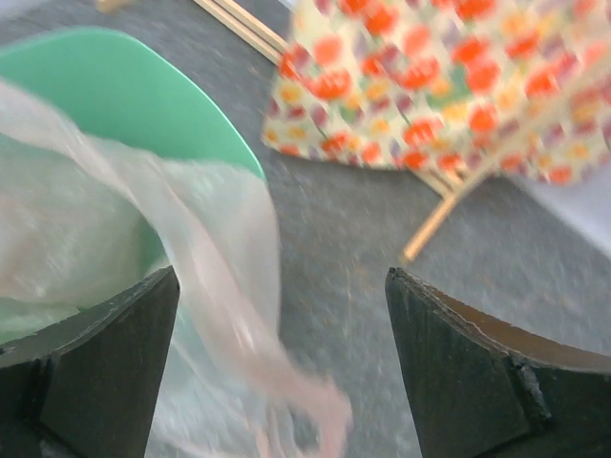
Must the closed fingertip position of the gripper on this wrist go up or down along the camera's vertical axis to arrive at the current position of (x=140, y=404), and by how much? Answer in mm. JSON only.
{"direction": "down", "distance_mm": 30}

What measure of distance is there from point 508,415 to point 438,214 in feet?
1.739

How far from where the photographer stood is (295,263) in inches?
20.65

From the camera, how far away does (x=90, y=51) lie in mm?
288

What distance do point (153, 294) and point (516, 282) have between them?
1.898 ft

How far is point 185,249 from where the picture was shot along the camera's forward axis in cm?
22.0

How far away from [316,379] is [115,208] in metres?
0.304

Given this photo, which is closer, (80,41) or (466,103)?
(80,41)

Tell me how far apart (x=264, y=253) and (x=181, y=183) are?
68 millimetres

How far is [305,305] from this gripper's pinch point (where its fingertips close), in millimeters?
364

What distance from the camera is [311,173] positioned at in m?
0.586

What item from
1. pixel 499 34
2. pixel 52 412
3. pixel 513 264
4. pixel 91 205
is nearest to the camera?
pixel 52 412

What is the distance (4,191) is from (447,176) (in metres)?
0.514

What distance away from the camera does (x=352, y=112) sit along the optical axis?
1.571 feet

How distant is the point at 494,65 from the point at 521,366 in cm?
45.2

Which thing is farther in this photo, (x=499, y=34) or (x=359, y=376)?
(x=359, y=376)

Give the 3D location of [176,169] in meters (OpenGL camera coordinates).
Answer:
(-0.083, 0.038, -0.259)

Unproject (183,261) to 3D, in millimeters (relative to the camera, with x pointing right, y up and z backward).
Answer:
(-65, -18, -218)

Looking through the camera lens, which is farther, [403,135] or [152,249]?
[403,135]

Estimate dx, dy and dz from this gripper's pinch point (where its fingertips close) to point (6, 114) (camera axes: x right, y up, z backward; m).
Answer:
(-0.145, 0.077, -0.054)

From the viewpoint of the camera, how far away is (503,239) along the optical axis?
612mm

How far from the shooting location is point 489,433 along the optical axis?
3.02 inches

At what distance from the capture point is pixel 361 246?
1.820 ft

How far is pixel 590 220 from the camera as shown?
647 mm

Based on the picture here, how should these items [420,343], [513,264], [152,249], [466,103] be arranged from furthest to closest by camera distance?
[513,264] > [466,103] > [152,249] > [420,343]

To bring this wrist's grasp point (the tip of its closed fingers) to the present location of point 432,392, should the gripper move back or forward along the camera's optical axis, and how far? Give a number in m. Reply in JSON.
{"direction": "back", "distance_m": 0.044}

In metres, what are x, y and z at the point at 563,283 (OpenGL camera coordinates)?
(0.367, -0.078, -0.603)
